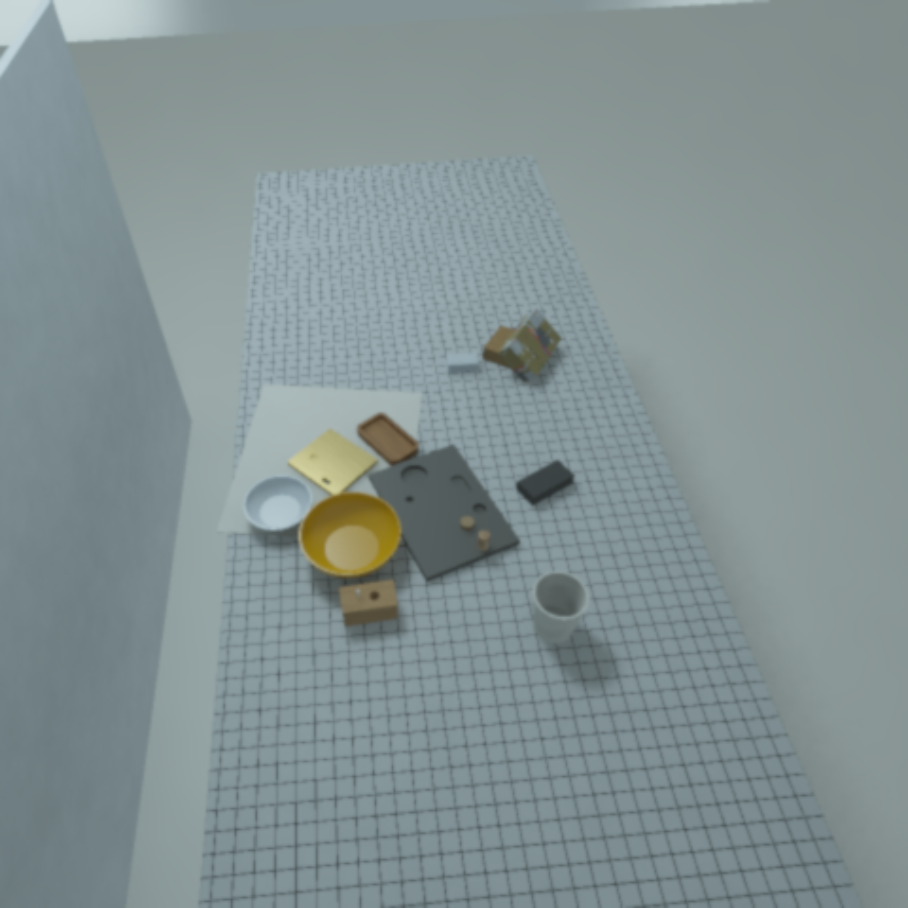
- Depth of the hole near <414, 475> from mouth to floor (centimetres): 0.9 cm
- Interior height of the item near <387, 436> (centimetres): 0.8 cm
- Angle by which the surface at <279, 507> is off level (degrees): 0 degrees
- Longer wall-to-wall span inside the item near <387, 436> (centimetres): 8.9 cm
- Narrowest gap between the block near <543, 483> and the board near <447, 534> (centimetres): 4.7 cm
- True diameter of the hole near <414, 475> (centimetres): 4.2 cm
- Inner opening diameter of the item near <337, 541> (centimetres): 13.8 cm
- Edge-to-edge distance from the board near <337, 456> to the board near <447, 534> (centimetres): 1.0 cm
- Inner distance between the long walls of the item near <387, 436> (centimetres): 4.5 cm
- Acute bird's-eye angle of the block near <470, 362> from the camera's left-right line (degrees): 6 degrees
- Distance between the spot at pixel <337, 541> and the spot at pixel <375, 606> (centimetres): 14.0 cm
